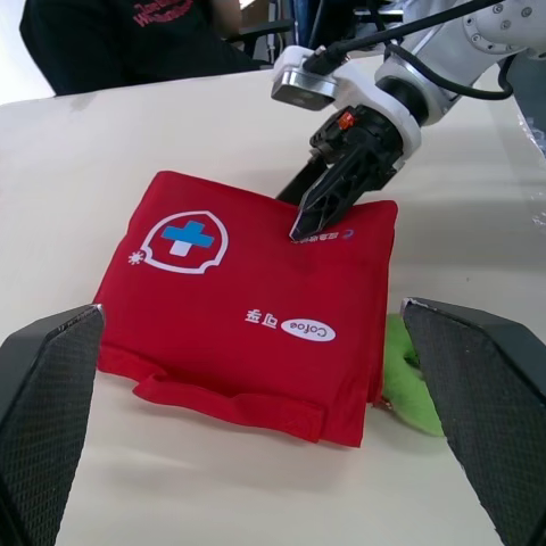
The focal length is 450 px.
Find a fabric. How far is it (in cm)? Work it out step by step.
Location: (240, 324)
Edges: (100, 288), (383, 325)
Size in pixels = √((383 − 100)² + (325 − 288)²) = 285 px
Actual size ≈ 17.0 cm
Distance = focal length × actual size / size in pixels = 450 × 17.0 / 285 = 26.8 cm
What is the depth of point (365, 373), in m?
0.230
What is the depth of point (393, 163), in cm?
29.4
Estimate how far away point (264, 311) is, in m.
0.260
